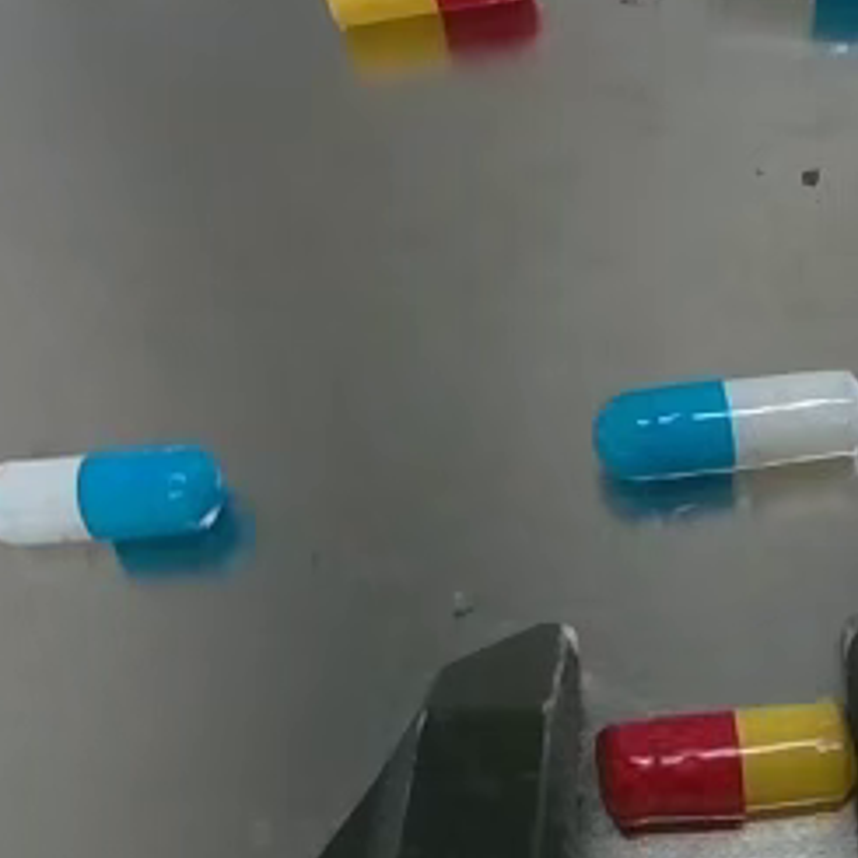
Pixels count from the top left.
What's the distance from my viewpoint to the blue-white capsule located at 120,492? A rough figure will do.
0.11 meters
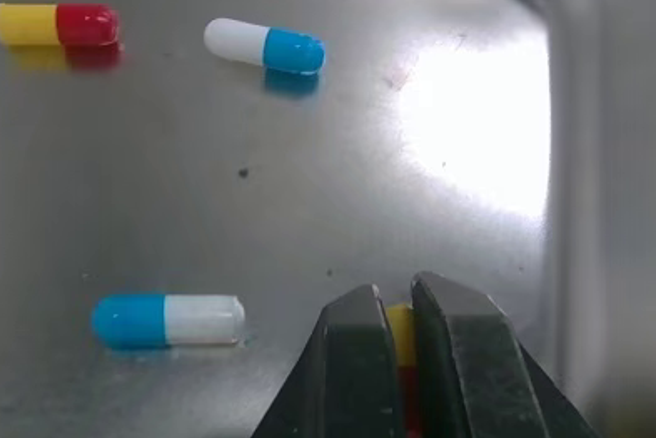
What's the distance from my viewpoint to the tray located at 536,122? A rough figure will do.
0.12 meters
